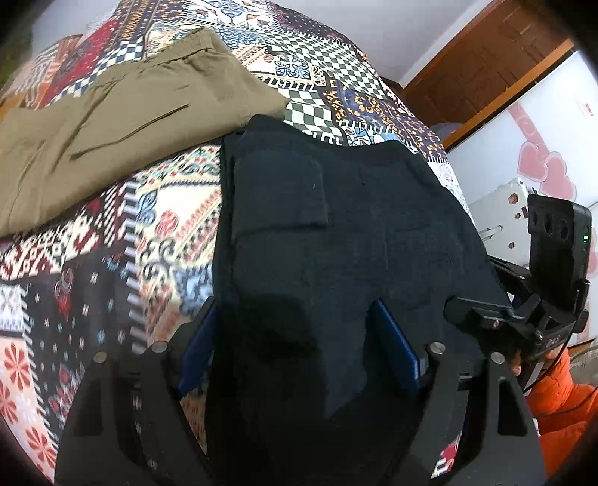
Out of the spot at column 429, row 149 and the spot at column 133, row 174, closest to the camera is the spot at column 133, row 174.
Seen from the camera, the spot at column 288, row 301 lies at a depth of 8.9 centimetres.
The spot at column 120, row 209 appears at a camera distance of 12.2 centimetres.
